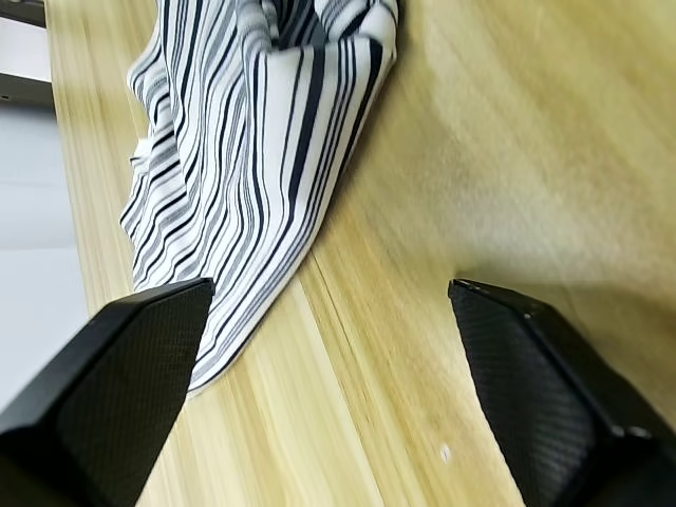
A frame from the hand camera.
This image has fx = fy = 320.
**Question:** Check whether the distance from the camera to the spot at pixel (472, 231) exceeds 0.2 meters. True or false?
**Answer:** false

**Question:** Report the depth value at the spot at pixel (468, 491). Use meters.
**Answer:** ~0.102 meters

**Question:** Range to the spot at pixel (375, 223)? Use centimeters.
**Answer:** ~12.0 centimeters

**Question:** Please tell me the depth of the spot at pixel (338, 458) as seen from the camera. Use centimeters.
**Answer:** ~14.6 centimeters

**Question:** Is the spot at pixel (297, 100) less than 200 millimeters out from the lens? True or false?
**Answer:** true

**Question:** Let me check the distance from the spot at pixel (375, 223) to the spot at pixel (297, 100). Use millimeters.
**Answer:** ~50 millimeters

